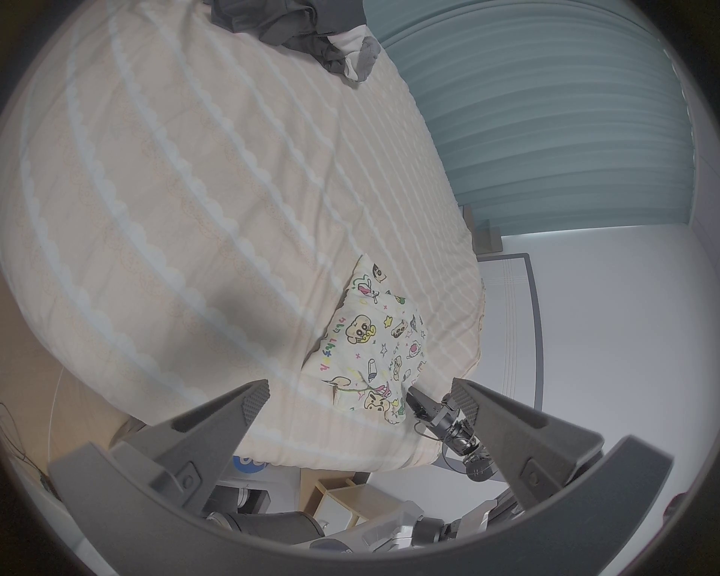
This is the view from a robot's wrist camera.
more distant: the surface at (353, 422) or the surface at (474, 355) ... surface at (474, 355)
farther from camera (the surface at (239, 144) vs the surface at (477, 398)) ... surface at (239, 144)
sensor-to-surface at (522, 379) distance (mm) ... 759
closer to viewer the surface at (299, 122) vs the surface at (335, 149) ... surface at (299, 122)
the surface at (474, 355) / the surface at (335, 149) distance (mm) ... 932
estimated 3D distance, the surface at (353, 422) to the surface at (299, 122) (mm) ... 524
